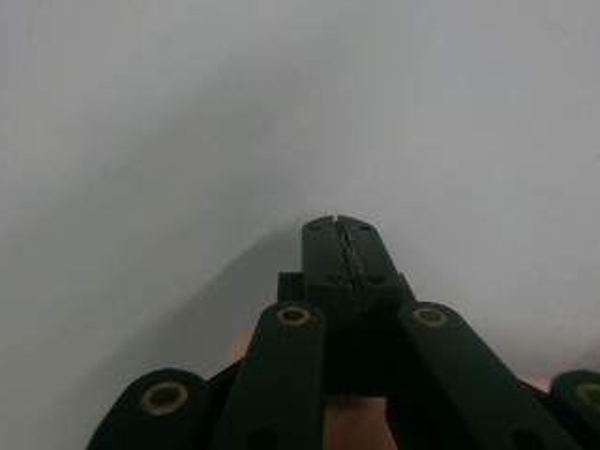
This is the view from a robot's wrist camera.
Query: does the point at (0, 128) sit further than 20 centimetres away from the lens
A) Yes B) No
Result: B) No
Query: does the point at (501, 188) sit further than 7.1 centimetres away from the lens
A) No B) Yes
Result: B) Yes
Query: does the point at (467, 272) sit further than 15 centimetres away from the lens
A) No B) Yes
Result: A) No
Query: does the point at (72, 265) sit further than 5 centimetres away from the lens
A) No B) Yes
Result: B) Yes
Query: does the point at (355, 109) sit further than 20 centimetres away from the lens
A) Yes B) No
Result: B) No
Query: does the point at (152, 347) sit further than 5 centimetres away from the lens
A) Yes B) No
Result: A) Yes
